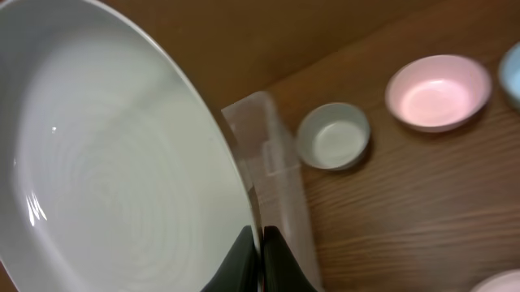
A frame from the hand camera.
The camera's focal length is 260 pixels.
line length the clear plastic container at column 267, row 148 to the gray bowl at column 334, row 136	141 mm.
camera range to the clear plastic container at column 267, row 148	553 mm.
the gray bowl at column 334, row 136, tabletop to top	38 mm.
